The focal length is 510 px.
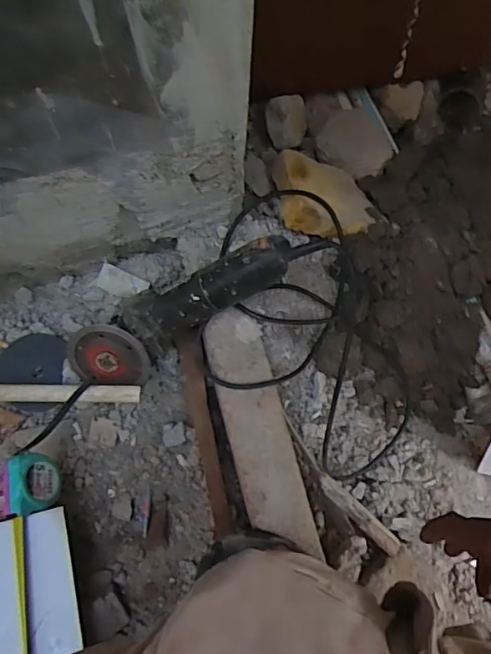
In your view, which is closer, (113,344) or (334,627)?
(334,627)

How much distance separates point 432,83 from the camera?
34.32 inches

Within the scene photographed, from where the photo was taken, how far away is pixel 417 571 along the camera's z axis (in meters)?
0.614

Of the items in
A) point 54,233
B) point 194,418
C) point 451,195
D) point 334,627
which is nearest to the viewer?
point 334,627

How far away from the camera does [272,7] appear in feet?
2.444

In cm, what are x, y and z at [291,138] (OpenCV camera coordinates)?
(6.9, -28.0, 76.1)

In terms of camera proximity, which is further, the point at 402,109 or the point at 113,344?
the point at 402,109

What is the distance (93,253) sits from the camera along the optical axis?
2.144ft

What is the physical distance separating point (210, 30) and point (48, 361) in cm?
46.2

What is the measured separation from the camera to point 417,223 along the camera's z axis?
0.737 meters

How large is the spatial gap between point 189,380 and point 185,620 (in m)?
0.482

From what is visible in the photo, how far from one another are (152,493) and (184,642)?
495 mm

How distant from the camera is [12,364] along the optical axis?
0.673m

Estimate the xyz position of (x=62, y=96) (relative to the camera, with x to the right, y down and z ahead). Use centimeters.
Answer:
(-14.7, -18.5, 41.0)

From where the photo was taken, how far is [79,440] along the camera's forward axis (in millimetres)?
668

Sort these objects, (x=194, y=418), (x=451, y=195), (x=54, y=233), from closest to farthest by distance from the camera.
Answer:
(x=54, y=233) → (x=194, y=418) → (x=451, y=195)

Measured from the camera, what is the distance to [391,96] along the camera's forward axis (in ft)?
2.764

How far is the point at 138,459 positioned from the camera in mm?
672

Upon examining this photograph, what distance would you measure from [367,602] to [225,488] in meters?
0.392

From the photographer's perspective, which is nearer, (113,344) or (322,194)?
(113,344)

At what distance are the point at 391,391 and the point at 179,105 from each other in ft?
1.522

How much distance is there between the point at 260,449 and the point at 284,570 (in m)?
0.361

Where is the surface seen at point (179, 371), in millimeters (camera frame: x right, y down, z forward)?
(-87, 59, 674)
